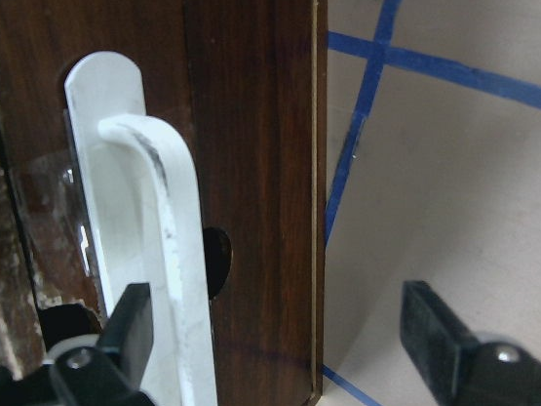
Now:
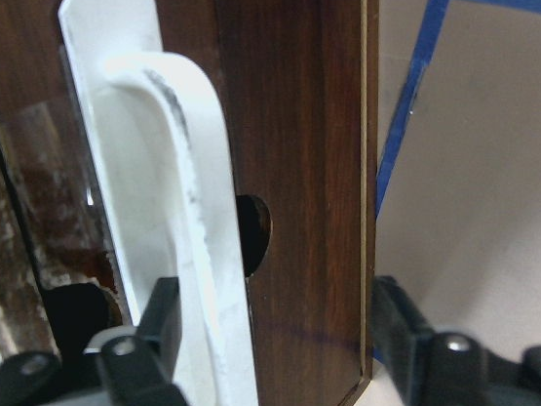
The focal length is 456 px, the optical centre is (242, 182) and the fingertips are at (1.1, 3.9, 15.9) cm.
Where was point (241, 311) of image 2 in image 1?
[205, 328]
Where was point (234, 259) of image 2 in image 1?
[200, 284]
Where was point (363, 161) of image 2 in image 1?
[313, 197]
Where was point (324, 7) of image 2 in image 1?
[279, 68]
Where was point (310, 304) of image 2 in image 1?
[265, 325]
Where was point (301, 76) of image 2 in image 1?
[260, 126]
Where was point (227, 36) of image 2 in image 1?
[198, 96]
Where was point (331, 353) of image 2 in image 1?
[285, 370]
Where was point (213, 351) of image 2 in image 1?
[180, 363]
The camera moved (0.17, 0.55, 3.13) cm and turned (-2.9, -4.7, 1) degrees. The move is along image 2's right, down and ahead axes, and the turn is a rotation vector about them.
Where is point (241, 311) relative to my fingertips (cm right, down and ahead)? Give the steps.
In image 1: (205, 328)
Lens distortion: small
With the camera's turn undone = (205, 328) rotated by (2.9, 4.7, -1) degrees = (245, 303)
Parallax in y = 303 - 311 = -8 px, too small to triangulate
Depth by eye ~ 14.0 cm
Right of the camera = (x - centre x) * depth / focal length = (241 - 242) * 14.0 / 456 = 0.0 cm
Down from the camera = (y - centre y) * depth / focal length = (311 - 182) * 14.0 / 456 = 4.0 cm
From the fingertips = (right, down, depth) - fingertips = (0.0, 4.0, 14.0) - (1.1, 3.9, 15.9) = (-1.1, 0.1, -1.9) cm
Between the fingers? yes
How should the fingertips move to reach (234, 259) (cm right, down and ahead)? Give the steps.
In image 1: (200, 284)
Lens distortion: small
With the camera's turn undone = (200, 284) rotated by (2.9, 4.7, -1) degrees = (239, 260)
Parallax in x = 239 - 234 = 5 px, too small to triangulate
Depth by eye ~ 13.3 cm
Right of the camera = (x - centre x) * depth / focal length = (234 - 242) * 13.3 / 456 = -0.2 cm
Down from the camera = (y - centre y) * depth / focal length = (259 - 182) * 13.3 / 456 = 2.2 cm
From the fingertips = (right, down, depth) - fingertips = (-0.2, 2.2, 13.3) - (1.1, 3.9, 15.9) = (-1.3, -1.7, -2.6) cm
Between the fingers? no
